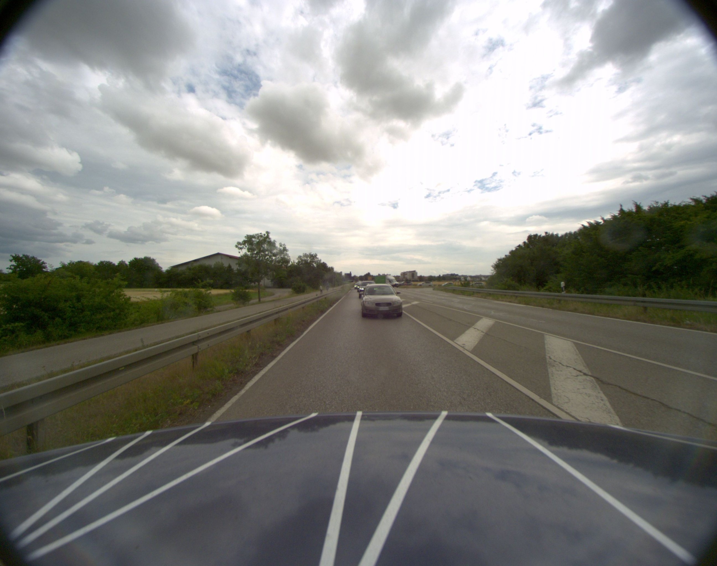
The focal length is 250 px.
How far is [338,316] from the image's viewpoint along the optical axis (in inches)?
479

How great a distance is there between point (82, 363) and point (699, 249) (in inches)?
995

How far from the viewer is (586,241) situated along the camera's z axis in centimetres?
1875

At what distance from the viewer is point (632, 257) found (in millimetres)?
15407

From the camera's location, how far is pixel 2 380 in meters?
4.73

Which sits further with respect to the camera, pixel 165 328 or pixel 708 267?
pixel 708 267

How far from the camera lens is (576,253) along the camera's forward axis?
61.4ft

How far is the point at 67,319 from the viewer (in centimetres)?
788

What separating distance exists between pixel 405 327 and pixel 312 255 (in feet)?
168

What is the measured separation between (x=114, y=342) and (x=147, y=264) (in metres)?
66.1

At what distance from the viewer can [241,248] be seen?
2281cm

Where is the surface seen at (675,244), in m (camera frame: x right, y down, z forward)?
(19.26, -2.50, 15.37)

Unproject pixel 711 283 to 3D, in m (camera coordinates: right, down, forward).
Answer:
(18.11, -0.13, 12.96)

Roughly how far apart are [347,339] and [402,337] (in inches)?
64.8

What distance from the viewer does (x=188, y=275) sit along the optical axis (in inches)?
2305

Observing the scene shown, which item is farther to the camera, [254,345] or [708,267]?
[708,267]

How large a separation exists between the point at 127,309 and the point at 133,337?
2.50 metres

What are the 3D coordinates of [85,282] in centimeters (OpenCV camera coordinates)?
(-1039, -11, 955)

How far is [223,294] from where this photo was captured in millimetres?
39192

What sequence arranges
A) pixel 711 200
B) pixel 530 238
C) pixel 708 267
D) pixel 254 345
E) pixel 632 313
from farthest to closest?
pixel 530 238 > pixel 711 200 > pixel 708 267 > pixel 632 313 > pixel 254 345

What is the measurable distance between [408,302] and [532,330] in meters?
11.3

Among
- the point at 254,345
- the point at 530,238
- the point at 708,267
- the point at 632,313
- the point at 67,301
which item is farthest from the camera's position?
the point at 530,238
